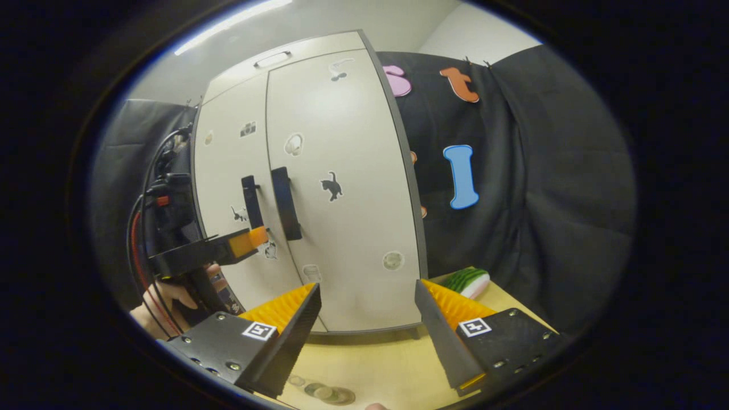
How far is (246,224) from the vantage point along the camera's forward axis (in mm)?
344

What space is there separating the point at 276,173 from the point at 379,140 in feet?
0.642

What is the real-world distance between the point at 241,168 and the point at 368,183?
286mm

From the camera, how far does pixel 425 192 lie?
66.2 cm

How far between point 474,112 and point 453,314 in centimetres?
86.5

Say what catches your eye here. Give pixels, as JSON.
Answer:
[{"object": "bright light strip", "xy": [256, 11]}]

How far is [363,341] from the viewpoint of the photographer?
451 mm

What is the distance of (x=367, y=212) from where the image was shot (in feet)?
1.085

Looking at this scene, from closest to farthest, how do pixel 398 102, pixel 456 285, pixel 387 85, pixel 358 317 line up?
pixel 387 85
pixel 358 317
pixel 456 285
pixel 398 102

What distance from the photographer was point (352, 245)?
1.126 ft

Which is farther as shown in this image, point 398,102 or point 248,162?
point 398,102

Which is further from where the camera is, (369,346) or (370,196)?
(369,346)

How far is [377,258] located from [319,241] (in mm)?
121

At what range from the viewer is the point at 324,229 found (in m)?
0.340

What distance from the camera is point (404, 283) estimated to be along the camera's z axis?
354 mm

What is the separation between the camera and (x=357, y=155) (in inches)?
12.39

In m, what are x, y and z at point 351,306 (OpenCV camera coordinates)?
(-0.033, 0.261, 0.373)

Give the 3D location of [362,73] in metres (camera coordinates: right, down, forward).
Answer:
(-0.006, -0.327, 0.282)
